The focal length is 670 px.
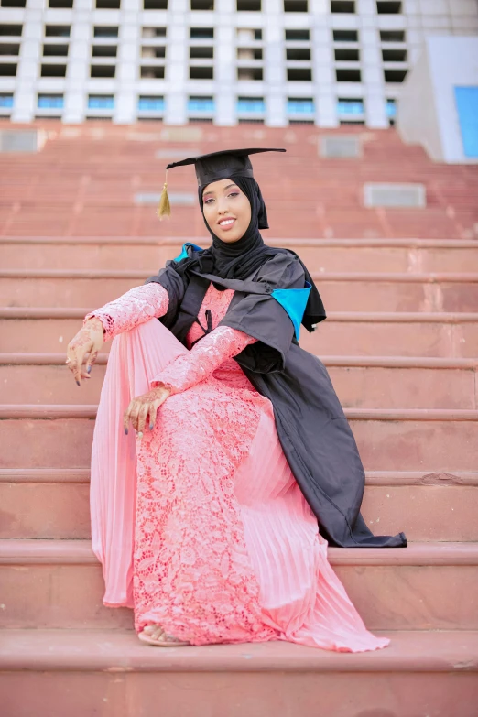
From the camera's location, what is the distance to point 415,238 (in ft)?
10.9

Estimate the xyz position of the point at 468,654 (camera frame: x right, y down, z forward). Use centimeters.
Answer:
(44, 57, 129)

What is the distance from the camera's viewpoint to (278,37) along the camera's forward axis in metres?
19.0

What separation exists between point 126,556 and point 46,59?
20505 millimetres

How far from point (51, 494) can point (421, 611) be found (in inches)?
36.9

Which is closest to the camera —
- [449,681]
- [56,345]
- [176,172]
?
[449,681]

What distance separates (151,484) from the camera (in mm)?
1387

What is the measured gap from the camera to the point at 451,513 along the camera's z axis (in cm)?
173

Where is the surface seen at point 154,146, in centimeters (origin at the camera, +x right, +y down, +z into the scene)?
(-73, -184, 579)

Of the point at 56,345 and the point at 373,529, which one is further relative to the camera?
the point at 56,345

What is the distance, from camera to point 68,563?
150 cm

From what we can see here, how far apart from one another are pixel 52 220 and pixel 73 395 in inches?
76.8

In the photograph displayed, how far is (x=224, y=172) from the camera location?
171 cm

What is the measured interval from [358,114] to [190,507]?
1896cm

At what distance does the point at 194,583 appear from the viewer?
1.29 metres

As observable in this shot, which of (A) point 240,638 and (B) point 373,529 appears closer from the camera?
(A) point 240,638

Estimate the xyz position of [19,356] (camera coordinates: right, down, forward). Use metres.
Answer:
(-0.70, -0.01, 2.14)

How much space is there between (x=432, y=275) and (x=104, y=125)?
5.00 metres

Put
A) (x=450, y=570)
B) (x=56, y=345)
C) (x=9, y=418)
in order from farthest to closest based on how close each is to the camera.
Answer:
(x=56, y=345)
(x=9, y=418)
(x=450, y=570)

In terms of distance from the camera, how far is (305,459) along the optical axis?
62.8 inches

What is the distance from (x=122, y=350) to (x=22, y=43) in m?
20.8

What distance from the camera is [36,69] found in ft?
62.5

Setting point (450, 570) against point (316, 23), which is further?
point (316, 23)
